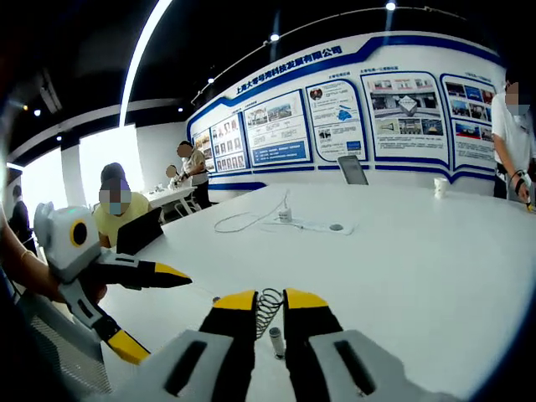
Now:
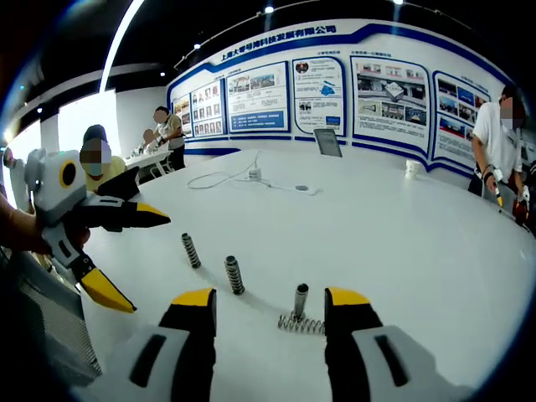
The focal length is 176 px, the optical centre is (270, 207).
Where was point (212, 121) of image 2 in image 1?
[234, 156]
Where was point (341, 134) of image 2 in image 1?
[363, 158]
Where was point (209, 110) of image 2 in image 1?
[230, 144]
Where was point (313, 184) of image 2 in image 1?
[347, 222]
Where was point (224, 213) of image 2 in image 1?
[257, 263]
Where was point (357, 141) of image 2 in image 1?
[379, 164]
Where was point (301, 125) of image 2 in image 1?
[322, 153]
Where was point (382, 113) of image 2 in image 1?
[400, 130]
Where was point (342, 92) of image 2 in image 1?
[358, 115]
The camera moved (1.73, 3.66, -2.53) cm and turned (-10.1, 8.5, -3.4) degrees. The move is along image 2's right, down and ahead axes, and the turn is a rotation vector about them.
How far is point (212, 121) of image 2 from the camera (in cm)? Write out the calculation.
Match in image 1: (234, 156)
Lens distortion: too large to triangulate
Depth by eye ≈ 300.4 cm
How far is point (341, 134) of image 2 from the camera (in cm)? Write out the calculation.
Match in image 1: (363, 158)
Lens distortion: too large to triangulate
Depth by eye ≈ 189.5 cm
